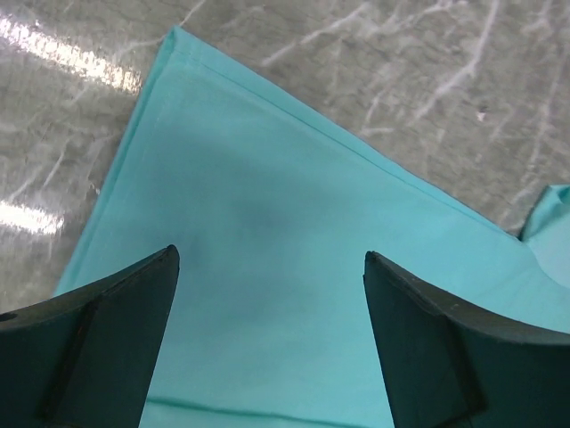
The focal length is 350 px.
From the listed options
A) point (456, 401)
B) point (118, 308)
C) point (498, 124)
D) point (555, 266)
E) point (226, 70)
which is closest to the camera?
point (456, 401)

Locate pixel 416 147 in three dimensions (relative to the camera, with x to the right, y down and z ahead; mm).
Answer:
(102, -53, 266)

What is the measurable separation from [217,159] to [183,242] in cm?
5.4

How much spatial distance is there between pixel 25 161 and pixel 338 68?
0.182 meters

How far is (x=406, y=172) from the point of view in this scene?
0.877 ft

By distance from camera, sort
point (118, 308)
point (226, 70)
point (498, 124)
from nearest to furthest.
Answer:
point (118, 308) < point (226, 70) < point (498, 124)

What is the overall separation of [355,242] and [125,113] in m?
0.176

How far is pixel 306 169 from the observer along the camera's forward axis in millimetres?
230

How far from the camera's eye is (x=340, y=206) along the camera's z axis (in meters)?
0.249

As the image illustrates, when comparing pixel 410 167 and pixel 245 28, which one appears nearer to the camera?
pixel 245 28

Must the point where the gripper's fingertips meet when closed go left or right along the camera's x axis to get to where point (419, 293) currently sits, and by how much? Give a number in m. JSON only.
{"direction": "right", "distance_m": 0.043}

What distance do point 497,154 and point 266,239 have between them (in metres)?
0.227

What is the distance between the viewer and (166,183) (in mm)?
195

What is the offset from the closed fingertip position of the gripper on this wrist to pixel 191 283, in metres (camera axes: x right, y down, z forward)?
(-0.051, 0.024, 0.067)

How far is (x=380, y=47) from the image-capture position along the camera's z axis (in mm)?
231

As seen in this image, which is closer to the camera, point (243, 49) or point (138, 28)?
point (138, 28)

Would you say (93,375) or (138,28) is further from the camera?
(138,28)

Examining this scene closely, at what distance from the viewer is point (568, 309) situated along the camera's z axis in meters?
0.443

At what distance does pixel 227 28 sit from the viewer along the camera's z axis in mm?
188

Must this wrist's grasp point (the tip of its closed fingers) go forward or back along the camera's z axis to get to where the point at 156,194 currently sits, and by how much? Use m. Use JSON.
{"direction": "forward", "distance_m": 0.044}

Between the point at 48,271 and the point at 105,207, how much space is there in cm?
4.4

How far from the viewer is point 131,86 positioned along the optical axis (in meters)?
0.176

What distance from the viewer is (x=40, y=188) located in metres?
0.171

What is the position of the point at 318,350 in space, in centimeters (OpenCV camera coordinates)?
(2.8, 10.7, 27.6)

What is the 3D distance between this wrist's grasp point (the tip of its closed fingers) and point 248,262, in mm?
83

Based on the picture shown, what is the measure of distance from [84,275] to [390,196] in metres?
0.211

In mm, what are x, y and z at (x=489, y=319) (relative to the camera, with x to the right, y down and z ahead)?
(47, 24, 79)
